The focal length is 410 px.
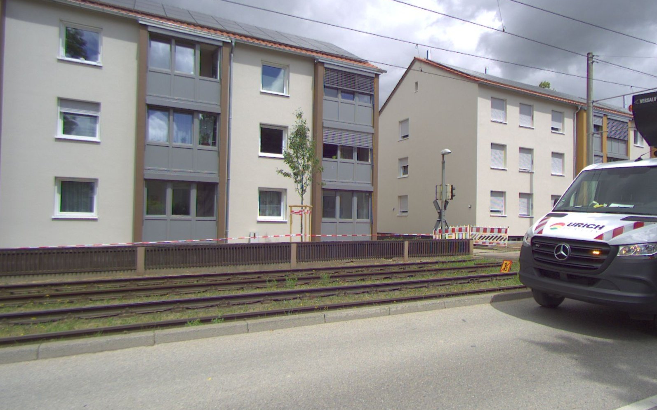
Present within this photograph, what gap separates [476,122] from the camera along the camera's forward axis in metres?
22.5

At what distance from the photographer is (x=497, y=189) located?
76.5 feet

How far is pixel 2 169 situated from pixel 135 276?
8019 mm

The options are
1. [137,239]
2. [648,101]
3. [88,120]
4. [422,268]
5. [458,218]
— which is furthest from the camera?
[458,218]

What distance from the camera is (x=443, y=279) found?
9254 millimetres

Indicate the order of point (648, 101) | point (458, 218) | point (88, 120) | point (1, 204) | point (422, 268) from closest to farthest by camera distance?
point (648, 101) < point (422, 268) < point (1, 204) < point (88, 120) < point (458, 218)

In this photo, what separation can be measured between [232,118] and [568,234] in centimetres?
1424

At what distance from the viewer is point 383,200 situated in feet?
102

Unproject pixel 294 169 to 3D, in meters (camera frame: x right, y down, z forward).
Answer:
(-1.21, -1.21, 14.80)

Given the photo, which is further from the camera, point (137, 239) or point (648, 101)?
point (137, 239)

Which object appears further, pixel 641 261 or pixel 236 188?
pixel 236 188

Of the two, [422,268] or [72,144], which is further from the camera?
[72,144]

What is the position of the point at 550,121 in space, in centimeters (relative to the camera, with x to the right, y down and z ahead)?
(1434, -518, 2548)

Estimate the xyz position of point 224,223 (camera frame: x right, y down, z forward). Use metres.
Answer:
(-4.17, 0.72, 16.56)

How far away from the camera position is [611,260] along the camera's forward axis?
15.3 feet

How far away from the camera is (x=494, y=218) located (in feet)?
75.3

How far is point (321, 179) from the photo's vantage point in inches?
711

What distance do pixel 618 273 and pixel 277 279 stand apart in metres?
6.53

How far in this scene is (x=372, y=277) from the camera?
32.3 ft

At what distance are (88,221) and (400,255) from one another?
1097cm

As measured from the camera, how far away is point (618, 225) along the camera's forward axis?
5.02 meters

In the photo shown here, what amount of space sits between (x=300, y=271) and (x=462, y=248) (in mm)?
7006

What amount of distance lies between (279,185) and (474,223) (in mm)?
10846
